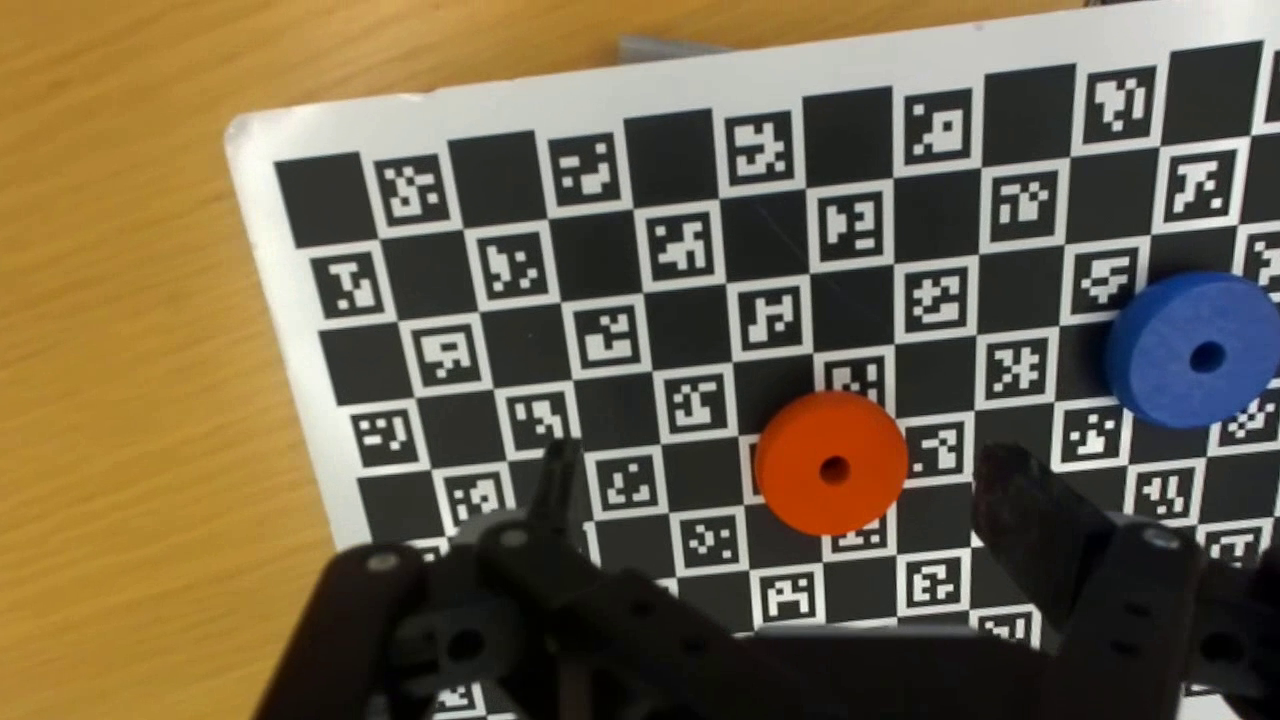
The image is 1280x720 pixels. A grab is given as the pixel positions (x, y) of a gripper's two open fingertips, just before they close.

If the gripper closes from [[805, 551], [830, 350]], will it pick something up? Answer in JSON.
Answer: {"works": true}

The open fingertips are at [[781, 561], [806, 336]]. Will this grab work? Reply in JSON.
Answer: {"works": true}

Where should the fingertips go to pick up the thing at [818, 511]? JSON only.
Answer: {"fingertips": [[723, 507], [933, 401]]}

